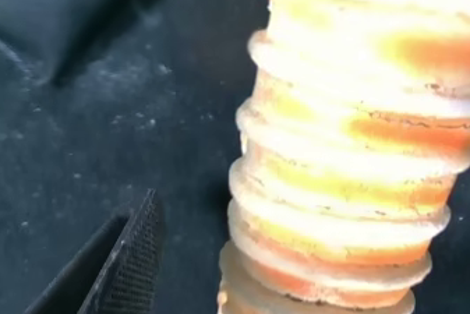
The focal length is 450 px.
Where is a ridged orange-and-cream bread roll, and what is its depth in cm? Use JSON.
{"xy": [368, 105], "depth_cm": 9.6}
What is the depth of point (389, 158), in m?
0.102
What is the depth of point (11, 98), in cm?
13.5
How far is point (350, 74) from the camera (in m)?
0.095
